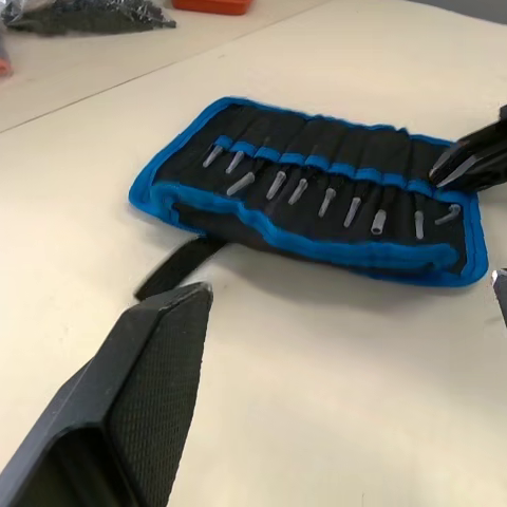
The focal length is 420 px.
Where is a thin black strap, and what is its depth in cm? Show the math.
Position in the image: (193, 252)
Endpoints: (138, 300), (211, 238)
Size in pixels = sqrt((211 - 138)^2 + (300 - 238)^2) = 96 px
True size ≈ 5.3 cm
Distance from the camera = focal length * true size / size in pixels = 420 * 5.3 / 96 = 23.2 cm
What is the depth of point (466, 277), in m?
0.229
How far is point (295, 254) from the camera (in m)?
0.225
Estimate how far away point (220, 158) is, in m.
0.268
